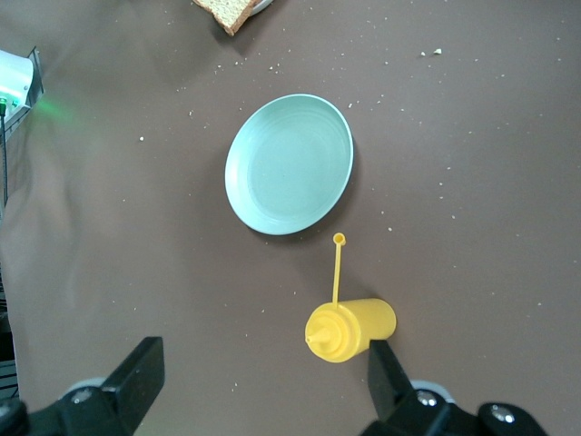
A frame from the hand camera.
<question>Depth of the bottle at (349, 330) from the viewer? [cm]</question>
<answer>27.5 centimeters</answer>
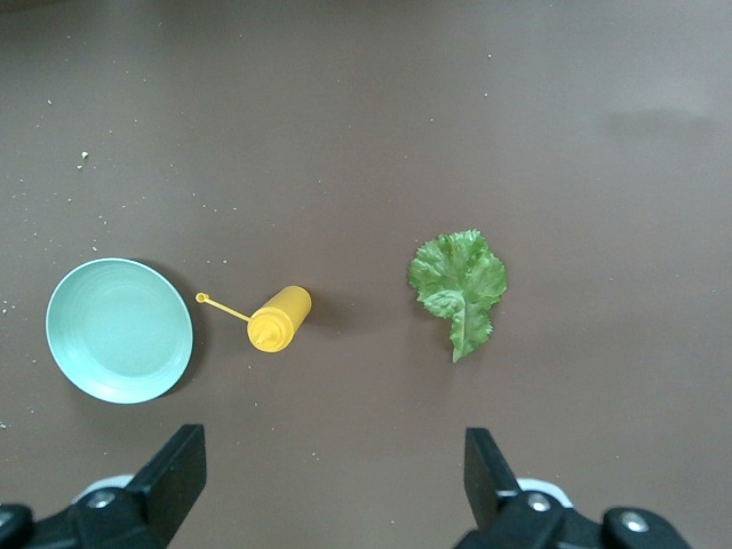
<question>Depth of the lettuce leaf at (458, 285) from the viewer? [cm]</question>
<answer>57.0 centimeters</answer>
